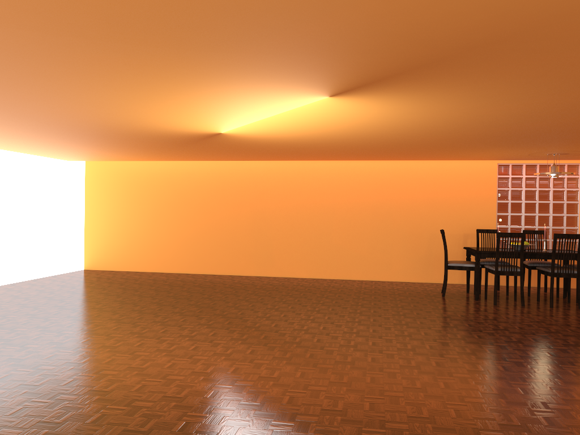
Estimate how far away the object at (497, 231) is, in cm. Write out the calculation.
Edges: (498, 223), (496, 244)
Real span ≈ 25.3 cm
Span in the image = √((498 - 496)² + (244 - 223)²) = 21 px
Focal length ≈ 500 px
Distance from the camera = focal length · real span / span in the image = 500 · 25.3 / 21 = 602.4 cm
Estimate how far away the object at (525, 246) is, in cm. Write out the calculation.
Edges: (508, 247), (535, 247)
Real span ≈ 32.7 cm
Span in the image = 535 - 508 = 27 px
Distance from the camera = focal length · real span / span in the image = 500 · 32.7 / 27 = 605.6 cm
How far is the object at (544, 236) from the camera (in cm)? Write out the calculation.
Edges: (544, 223), (545, 251)
Real span ≈ 32.4 cm
Span in the image = √((545 - 544)² + (251 - 223)²) = 28 px
Distance from the camera = focal length · real span / span in the image = 500 · 32.4 / 28 = 578.6 cm
